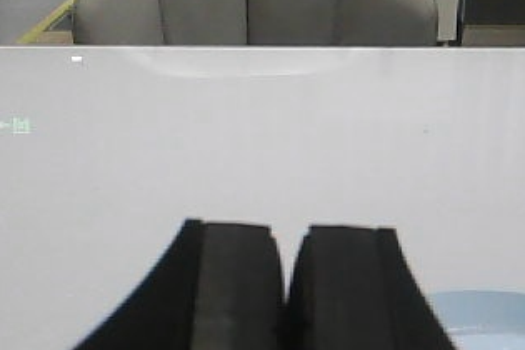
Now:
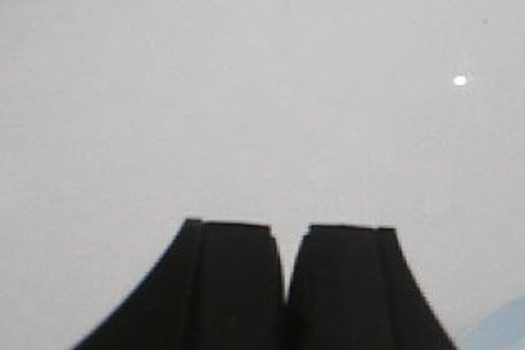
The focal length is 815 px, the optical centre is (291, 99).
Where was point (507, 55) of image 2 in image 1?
[444, 155]
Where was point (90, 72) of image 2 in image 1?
[61, 116]
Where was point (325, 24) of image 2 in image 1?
[286, 114]
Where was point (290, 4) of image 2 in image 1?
[257, 97]
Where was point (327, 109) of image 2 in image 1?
[277, 168]
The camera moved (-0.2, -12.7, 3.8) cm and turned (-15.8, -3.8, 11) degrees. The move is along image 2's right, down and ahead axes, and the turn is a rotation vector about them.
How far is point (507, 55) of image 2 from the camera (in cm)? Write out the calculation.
In image 1: (444, 155)
Lens distortion: small
Corrected for the turn = (444, 155) rotated by (15.8, 3.8, -11) degrees = (491, -109)
Shift in y = -109 - 55 = -164 px
Pixels from centre = -109 - 99 = -208 px
Depth = (focal length × move down - pixels from centre × move ahead) / shift = (815 × (-12.7) - (-208) × 3.8) / (-164) = (-10350.5 - (-790.4)) / (-164) = -9560.1 / (-164) = 58.3 cm
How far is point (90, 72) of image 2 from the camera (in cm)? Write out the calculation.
In image 1: (61, 116)
Lens distortion: small
Corrected for the turn = (61, 116) rotated by (15.8, 3.8, -11) degrees = (99, -71)
Shift in y = -71 - 72 = -143 px
Pixels from centre = -71 - 99 = -170 px
Depth = (focal length × move down - pixels from centre × move ahead) / shift = (815 × (-12.7) - (-170) × 3.8) / (-143) = (-10350.5 - (-646)) / (-143) = -9704.5 / (-143) = 67.9 cm
